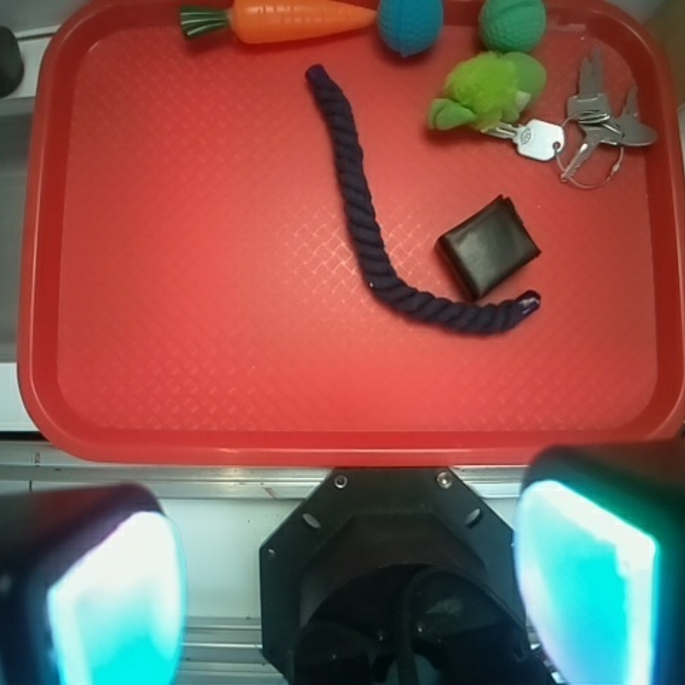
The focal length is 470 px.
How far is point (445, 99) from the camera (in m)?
0.275
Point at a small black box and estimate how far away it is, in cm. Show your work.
Location: (488, 247)
Endpoints: (455, 271), (523, 224)
Size in the image = √((523 − 455)² + (271 − 224)²) = 83 px
Physical size ≈ 4.9 cm
Depth = focal length × physical size / size in the image = 470 × 4.9 / 83 = 27.7 cm
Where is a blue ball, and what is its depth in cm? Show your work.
Location: (407, 23)
Endpoints: (380, 28), (441, 28)
Size in the image = 441 − 380 = 61 px
Physical size ≈ 3.8 cm
Depth = focal length × physical size / size in the image = 470 × 3.8 / 61 = 29.3 cm
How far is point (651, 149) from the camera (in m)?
0.294
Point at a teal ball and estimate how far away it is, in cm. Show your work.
Location: (511, 22)
Endpoints: (480, 26), (545, 26)
Size in the image = 545 − 480 = 65 px
Physical size ≈ 4.0 cm
Depth = focal length × physical size / size in the image = 470 × 4.0 / 65 = 28.9 cm
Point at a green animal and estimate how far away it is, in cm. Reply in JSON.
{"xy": [488, 89], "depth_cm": 26.3}
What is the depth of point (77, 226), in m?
0.290
